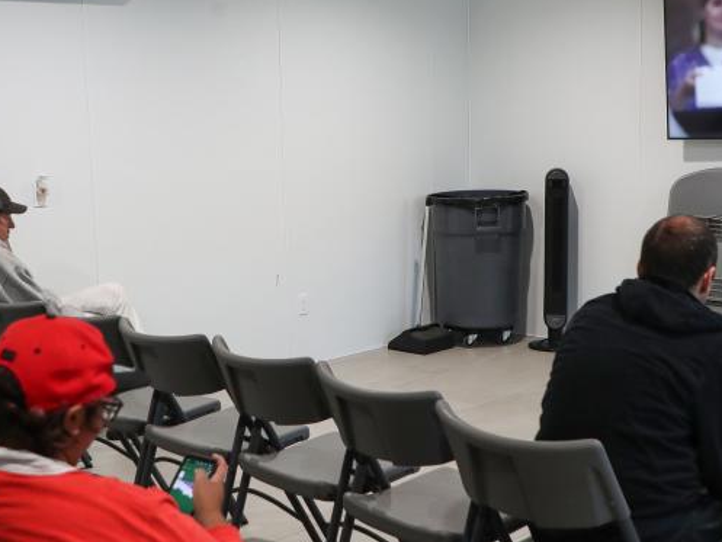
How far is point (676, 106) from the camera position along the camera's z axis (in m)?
6.89

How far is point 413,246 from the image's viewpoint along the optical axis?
7743 mm

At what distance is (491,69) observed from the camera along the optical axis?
7874 millimetres

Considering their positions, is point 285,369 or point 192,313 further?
point 192,313

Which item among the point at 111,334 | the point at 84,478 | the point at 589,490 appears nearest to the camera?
the point at 84,478

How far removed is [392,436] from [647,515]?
2.22ft

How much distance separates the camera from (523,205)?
7.67 m

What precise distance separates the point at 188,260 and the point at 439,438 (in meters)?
3.69

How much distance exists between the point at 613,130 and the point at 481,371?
1.75 m

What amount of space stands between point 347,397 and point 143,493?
1229 millimetres

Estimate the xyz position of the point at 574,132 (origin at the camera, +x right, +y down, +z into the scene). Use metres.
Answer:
(1.36, -0.88, 7.49)

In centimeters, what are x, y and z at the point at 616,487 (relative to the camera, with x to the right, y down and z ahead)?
(55, 46, 251)

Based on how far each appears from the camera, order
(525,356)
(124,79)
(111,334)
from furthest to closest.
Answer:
(525,356), (124,79), (111,334)

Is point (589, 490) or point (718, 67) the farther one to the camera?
point (718, 67)

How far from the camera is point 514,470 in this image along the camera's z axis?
8.50 feet

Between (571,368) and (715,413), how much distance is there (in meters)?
0.33

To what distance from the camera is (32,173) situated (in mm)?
5717

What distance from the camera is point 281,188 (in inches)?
272

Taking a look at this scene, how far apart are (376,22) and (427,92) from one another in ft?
2.08

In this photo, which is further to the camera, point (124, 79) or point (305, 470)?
point (124, 79)

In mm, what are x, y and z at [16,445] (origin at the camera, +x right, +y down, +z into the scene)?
(-562, 284, 1871)

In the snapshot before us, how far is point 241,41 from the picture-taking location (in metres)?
6.64

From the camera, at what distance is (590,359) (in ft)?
8.97
